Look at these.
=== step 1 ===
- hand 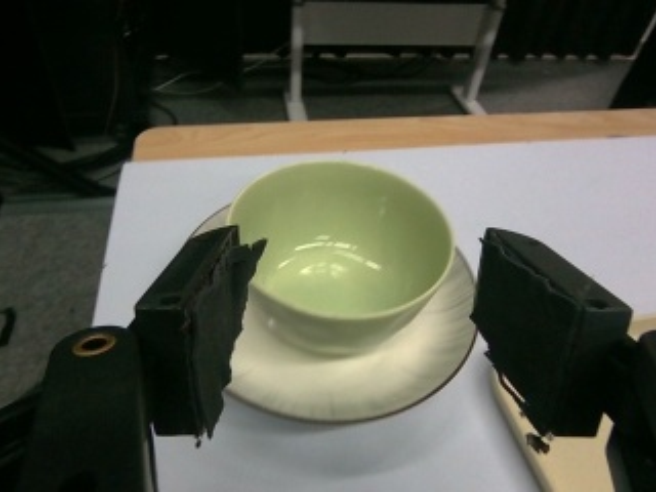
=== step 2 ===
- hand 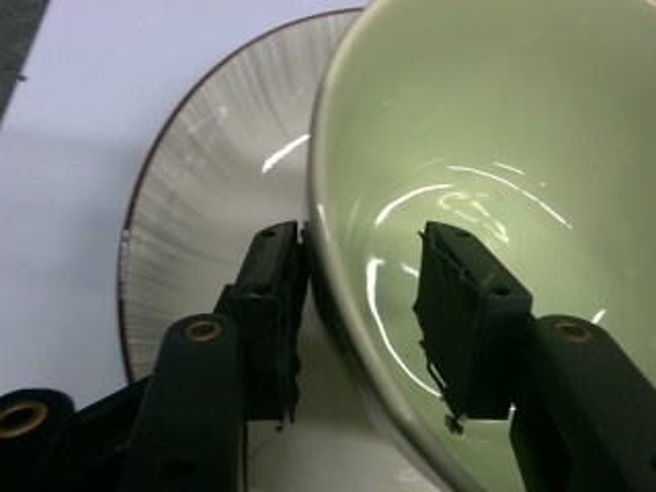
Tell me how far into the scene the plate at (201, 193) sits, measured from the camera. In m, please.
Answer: 0.117 meters
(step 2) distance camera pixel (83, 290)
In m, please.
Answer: 0.118 meters
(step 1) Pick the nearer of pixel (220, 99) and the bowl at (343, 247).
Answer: the bowl at (343, 247)
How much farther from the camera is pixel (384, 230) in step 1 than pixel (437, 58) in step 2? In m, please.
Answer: 0.173 meters
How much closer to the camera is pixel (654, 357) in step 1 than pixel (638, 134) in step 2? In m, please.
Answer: 0.059 meters
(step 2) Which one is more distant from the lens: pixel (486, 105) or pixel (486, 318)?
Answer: pixel (486, 105)
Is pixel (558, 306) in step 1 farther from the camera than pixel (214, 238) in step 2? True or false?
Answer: false
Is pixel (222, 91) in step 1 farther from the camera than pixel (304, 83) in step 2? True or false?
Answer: true
